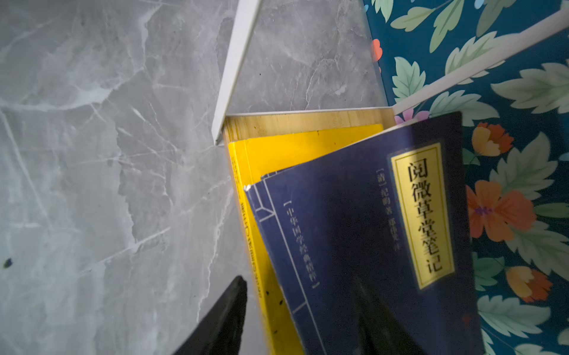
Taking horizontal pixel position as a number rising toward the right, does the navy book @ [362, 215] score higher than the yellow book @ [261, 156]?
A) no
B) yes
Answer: B) yes
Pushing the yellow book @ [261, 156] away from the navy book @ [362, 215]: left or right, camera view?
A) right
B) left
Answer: B) left
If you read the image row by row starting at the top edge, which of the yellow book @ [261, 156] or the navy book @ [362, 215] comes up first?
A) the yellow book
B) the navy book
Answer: A) the yellow book
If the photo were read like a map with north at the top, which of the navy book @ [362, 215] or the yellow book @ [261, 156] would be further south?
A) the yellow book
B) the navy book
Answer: B) the navy book
